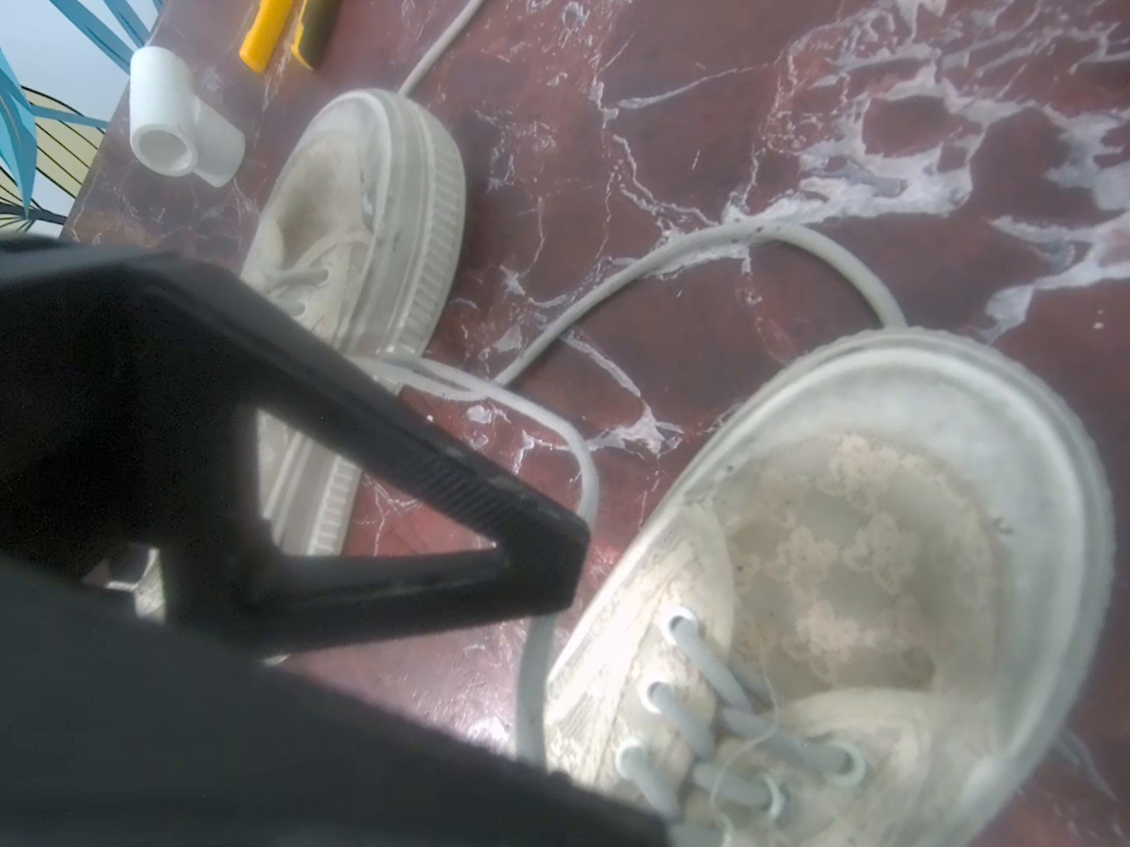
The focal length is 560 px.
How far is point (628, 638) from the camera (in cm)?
14.1
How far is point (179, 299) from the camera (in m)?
0.079
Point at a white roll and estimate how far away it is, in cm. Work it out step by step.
Pixel: (180, 137)
Edge pixels: (135, 154), (201, 101)
Apparent size = sqrt((201 - 135)^2 + (154 - 101)^2) = 85 px
Real size: about 5.0 cm
Depth = focal length * real size / apparent size = 560 * 5.0 / 85 = 32.9 cm
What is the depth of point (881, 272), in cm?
17.2
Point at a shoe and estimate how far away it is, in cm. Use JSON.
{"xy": [817, 672], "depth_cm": 13.0}
